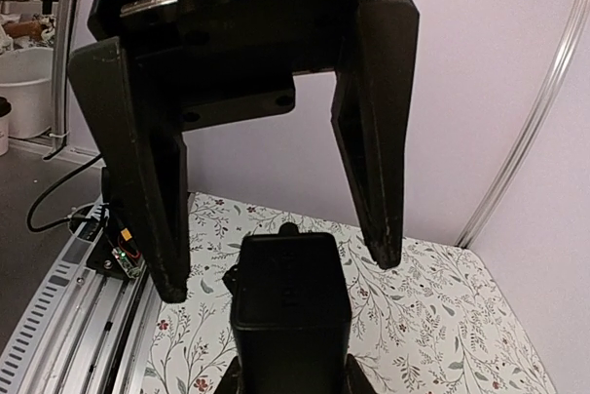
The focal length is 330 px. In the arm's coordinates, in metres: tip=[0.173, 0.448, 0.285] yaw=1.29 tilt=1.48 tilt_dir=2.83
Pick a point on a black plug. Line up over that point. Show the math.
Black plug: pixel (288, 332)
Where the gripper would land: (293, 369)
Error right in the picture ~ -0.011 m
Error up in the picture ~ -0.013 m (measured in the arm's xy plane; from this camera angle, the point appears above the landing spot)
Picture right, in the arm's axes = (cos(yaw), sin(yaw)) = (cos(1.29), sin(1.29)) = (0.277, 0.961)
Picture up, in the arm's axes = (-sin(yaw), cos(yaw)) = (-0.961, 0.277)
Move = error right * picture right + error up * picture up = -0.011 * (0.277, 0.961) + (-0.013) * (-0.961, 0.277) = (0.009, -0.014) m
Goal = tip + move = (0.173, 0.448) + (0.009, -0.014) = (0.182, 0.434) m
Distance to move = sqrt(0.009**2 + (-0.014)**2) = 0.017 m
Lined up to begin with (within 0.02 m)? 0.017 < 0.02, so yes
